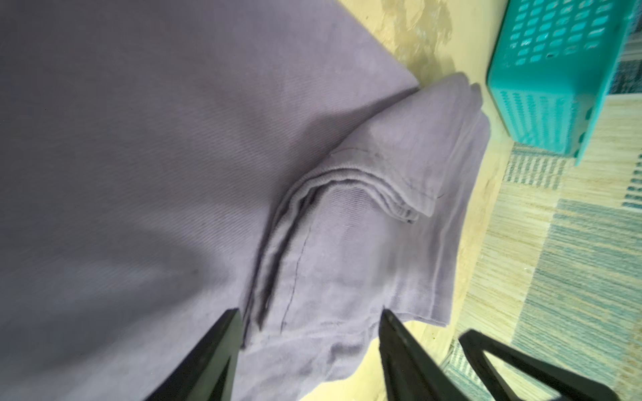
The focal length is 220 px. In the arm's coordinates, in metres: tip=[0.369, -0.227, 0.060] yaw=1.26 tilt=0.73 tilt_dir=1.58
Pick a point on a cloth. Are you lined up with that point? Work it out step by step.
Cloth: at (139, 139)
Where the gripper would land if lowered vertically: (269, 286)
Gap right in the image ~ -0.044 m
Gap up in the image ~ 0.070 m
Image right, in the arm's axes = (cos(yaw), sin(yaw)) = (cos(1.26), sin(1.26)) = (0.306, 0.952)
Image up, in the arm's axes = (-sin(yaw), cos(yaw)) = (-0.952, 0.306)
Move = gap right * image right + gap up * image up = -0.044 * (0.306, 0.952) + 0.070 * (-0.952, 0.306) = (-0.080, -0.020) m
Goal = tip + move = (0.369, -0.227) + (-0.080, -0.020) = (0.289, -0.247) m
Length of the move = sqrt((-0.080)**2 + (-0.020)**2) = 0.082 m
Lined up (within 0.02 m)? 0.082 >= 0.02, so no
